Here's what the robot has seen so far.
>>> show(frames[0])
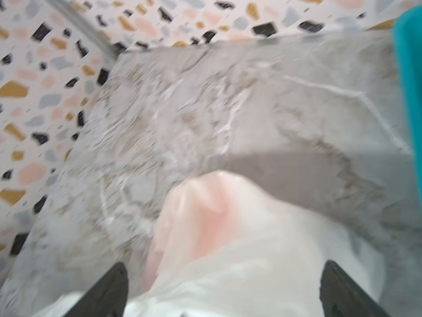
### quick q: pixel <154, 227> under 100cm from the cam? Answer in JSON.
{"answer": true}

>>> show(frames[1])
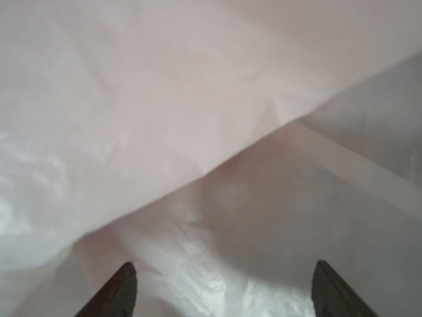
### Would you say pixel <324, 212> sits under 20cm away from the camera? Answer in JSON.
{"answer": true}

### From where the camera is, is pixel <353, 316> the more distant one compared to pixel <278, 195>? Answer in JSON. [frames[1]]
{"answer": false}

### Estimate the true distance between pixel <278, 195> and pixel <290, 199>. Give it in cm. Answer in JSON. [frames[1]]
{"answer_cm": 0.6}

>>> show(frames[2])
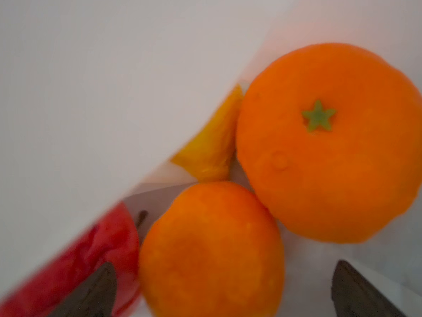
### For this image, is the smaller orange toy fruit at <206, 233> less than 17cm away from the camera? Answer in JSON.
{"answer": true}

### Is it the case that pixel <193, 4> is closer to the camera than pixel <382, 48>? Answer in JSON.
{"answer": false}

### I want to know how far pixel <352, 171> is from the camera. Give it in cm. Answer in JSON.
{"answer_cm": 7.3}

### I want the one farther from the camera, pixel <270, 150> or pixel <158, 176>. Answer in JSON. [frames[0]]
{"answer": "pixel <158, 176>"}

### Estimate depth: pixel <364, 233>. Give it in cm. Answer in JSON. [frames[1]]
{"answer_cm": 11.2}

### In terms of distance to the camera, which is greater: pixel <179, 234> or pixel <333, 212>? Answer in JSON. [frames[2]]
{"answer": "pixel <179, 234>"}

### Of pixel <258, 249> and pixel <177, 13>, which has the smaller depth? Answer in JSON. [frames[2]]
{"answer": "pixel <258, 249>"}

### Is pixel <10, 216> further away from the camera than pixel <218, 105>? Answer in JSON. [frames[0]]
{"answer": true}

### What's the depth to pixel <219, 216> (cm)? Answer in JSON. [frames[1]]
{"answer_cm": 13.5}

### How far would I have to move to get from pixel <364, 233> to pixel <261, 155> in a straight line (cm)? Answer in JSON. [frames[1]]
{"answer_cm": 5.9}

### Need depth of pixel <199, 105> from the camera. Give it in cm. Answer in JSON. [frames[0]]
{"answer_cm": 52.7}

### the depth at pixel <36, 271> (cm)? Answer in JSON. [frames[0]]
{"answer_cm": 58.4}

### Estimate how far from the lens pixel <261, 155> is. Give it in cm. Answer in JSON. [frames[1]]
{"answer_cm": 12.8}

